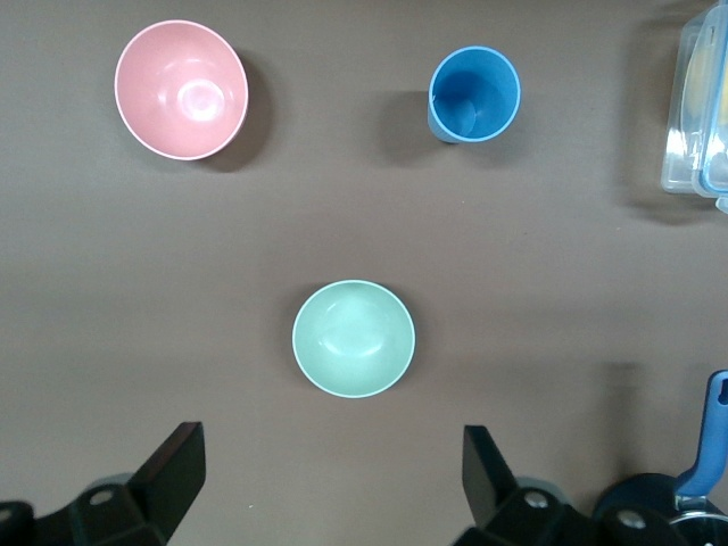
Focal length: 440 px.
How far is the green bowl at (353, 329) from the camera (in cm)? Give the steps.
Actual span: about 13.9 cm
Edge pixels: (292, 338), (414, 338)
Apparent span = 414 - 292 = 122 px
Depth = focal length * actual span / apparent span = 440 * 13.9 / 122 = 50.1 cm
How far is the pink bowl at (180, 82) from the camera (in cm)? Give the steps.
Actual span: about 13.3 cm
Edge pixels: (115, 90), (247, 90)
Apparent span = 247 - 115 = 132 px
Depth = focal length * actual span / apparent span = 440 * 13.3 / 132 = 44.3 cm
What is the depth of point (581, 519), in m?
0.105
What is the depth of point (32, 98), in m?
0.494
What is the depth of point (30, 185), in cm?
50.9
